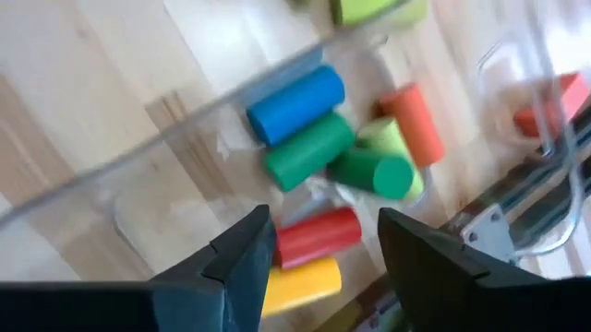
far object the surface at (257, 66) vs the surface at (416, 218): The surface at (416, 218)
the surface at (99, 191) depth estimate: 0.183 metres
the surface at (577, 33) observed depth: 0.321 metres
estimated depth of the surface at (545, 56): 0.309 metres
